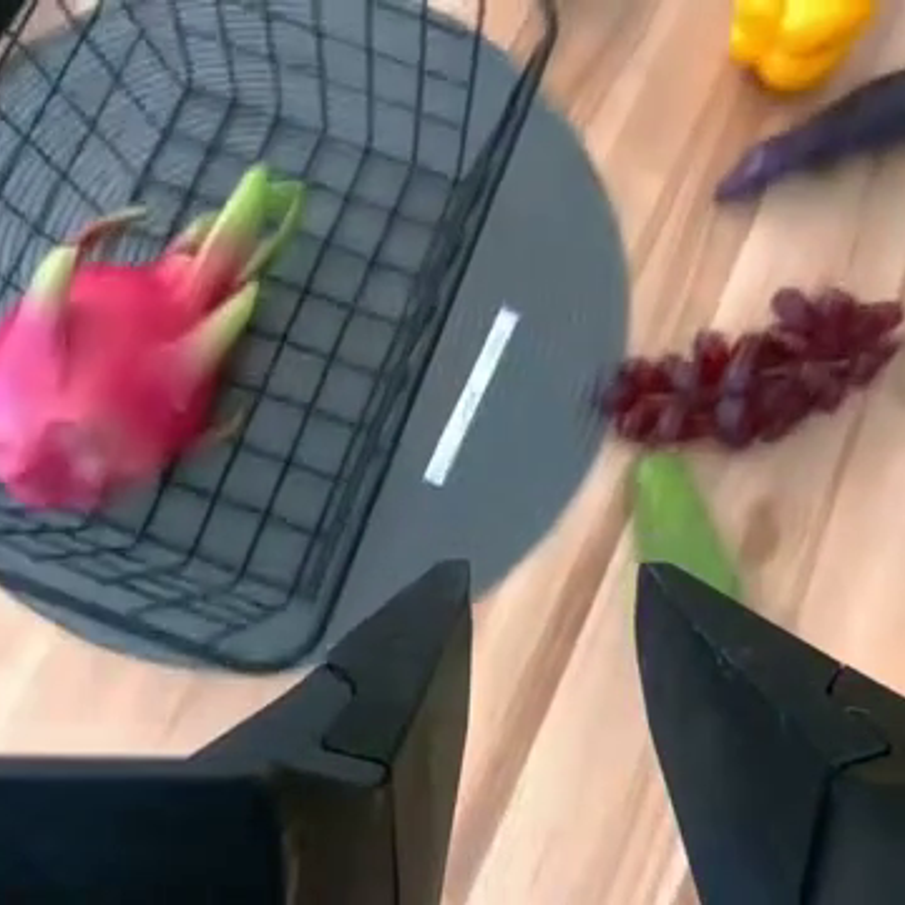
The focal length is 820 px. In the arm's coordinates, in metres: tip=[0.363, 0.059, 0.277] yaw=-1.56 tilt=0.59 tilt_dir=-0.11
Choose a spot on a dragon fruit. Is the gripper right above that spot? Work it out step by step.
Dragon fruit: pixel (94, 368)
Going straight down, the gripper lands at: (468, 643)
Offset right in the picture: about -0.148 m
Offset up in the picture: about 0.100 m
Picture right, in the arm's axes = (cos(yaw), sin(yaw)) = (cos(-1.56), sin(-1.56)) = (0.011, -1.000)
Picture up, in the arm's axes = (-sin(yaw), cos(yaw)) = (1.000, 0.011)
Move = offset right * picture right + offset up * picture up = -0.148 * (0.011, -1.000) + 0.100 * (1.000, 0.011) = (0.098, 0.149) m
Goal = tip + move = (0.363, 0.059) + (0.098, 0.149) = (0.461, 0.208) m
Length of the move = sqrt(0.098^2 + 0.149^2) = 0.178 m
Lined up (within 0.02 m)? 0.178 >= 0.02, so no
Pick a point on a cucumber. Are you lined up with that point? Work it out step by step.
Cucumber: pixel (674, 539)
Going straight down, the gripper lands at: (468, 643)
Offset right in the picture: about 0.093 m
Offset up in the picture: about 0.046 m
Picture right, in the arm's axes = (cos(yaw), sin(yaw)) = (cos(-1.56), sin(-1.56)) = (0.011, -1.000)
Picture up, in the arm's axes = (-sin(yaw), cos(yaw)) = (1.000, 0.011)
Move = offset right * picture right + offset up * picture up = 0.093 * (0.011, -1.000) + 0.046 * (1.000, 0.011) = (0.047, -0.092) m
Goal = tip + move = (0.363, 0.059) + (0.047, -0.092) = (0.410, -0.033) m
Length of the move = sqrt(0.047^2 + (-0.092)^2) = 0.103 m
Lined up (within 0.02 m)? 0.103 >= 0.02, so no
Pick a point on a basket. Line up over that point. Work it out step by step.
Basket: pixel (49, 111)
Going straight down, the gripper lands at: (468, 643)
Offset right in the picture: about -0.221 m
Offset up in the picture: about 0.266 m
Picture right, in the arm's axes = (cos(yaw), sin(yaw)) = (cos(-1.56), sin(-1.56)) = (0.011, -1.000)
Picture up, in the arm's axes = (-sin(yaw), cos(yaw)) = (1.000, 0.011)
Move = offset right * picture right + offset up * picture up = -0.221 * (0.011, -1.000) + 0.266 * (1.000, 0.011) = (0.264, 0.224) m
Goal = tip + move = (0.363, 0.059) + (0.264, 0.224) = (0.627, 0.283) m
Length of the move = sqrt(0.264^2 + 0.224^2) = 0.346 m
Lined up to begin with (within 0.02 m)? 0.346 >= 0.02, so no
